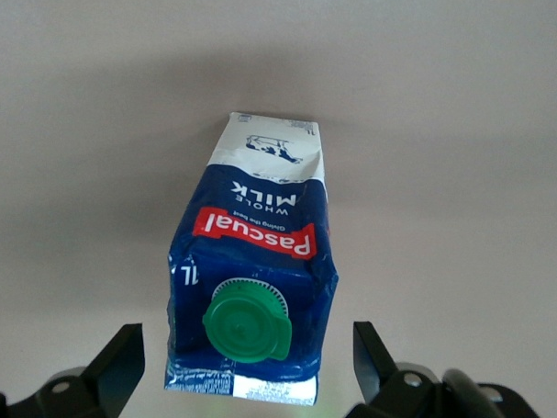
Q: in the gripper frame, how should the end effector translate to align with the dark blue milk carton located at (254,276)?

Right 0.004 meters, then up 0.031 meters.

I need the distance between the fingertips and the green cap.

0.030 meters.

